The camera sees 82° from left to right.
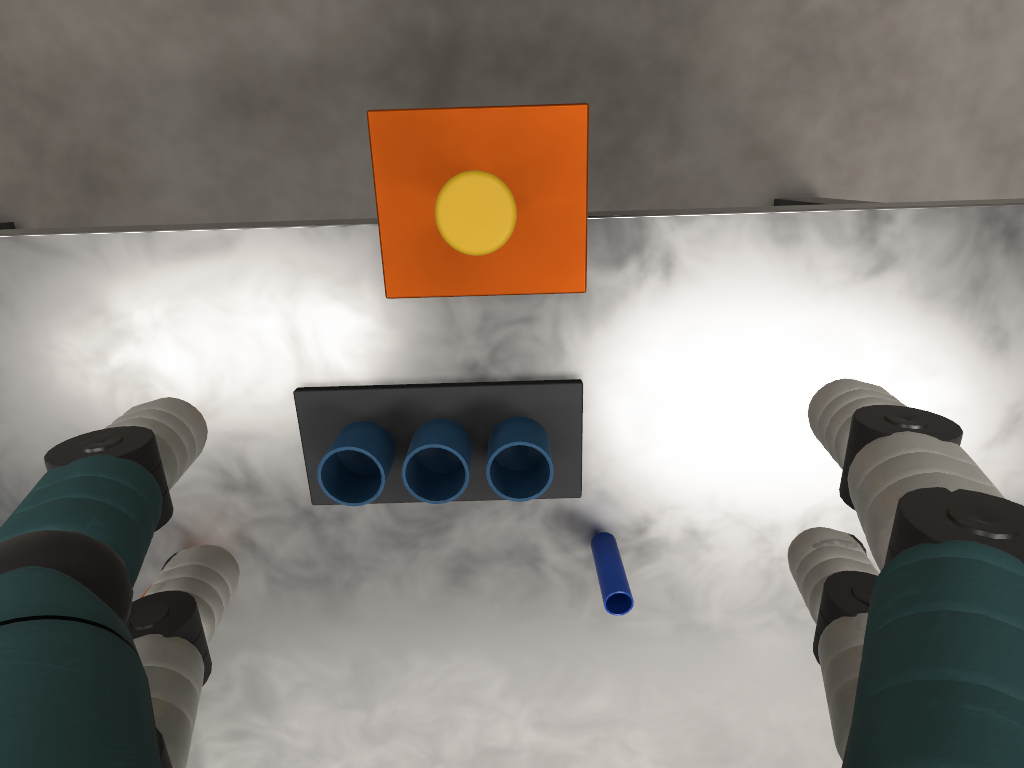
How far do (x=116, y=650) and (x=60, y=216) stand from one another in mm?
1483

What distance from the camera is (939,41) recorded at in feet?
3.60

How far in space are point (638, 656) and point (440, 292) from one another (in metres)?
0.38

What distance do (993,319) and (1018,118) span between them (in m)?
1.05

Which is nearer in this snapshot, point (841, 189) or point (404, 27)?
point (404, 27)

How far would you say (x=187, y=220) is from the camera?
1200 millimetres

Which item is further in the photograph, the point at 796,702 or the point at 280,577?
the point at 796,702

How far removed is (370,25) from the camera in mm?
1084

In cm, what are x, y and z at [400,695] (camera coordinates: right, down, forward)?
(-10.6, 29.7, 55.9)

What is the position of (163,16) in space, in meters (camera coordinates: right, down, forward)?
(-0.640, -0.675, 1.077)

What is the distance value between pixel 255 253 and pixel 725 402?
368 millimetres

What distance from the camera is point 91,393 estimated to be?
17.84 inches

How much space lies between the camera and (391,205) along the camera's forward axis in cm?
38.6

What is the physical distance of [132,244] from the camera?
1.363 feet

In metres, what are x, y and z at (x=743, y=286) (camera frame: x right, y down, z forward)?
(0.169, -0.071, 0.428)

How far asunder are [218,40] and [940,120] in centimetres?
138.8

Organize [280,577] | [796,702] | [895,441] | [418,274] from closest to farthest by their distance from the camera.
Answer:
1. [895,441]
2. [418,274]
3. [280,577]
4. [796,702]

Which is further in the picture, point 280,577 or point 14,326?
point 280,577

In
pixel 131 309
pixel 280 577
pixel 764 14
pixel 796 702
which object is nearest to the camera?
pixel 131 309

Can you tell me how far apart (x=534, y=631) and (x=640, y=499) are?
6.38 inches

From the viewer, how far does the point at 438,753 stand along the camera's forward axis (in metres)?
0.58

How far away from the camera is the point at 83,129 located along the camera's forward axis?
44.92 inches

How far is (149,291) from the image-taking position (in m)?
0.43
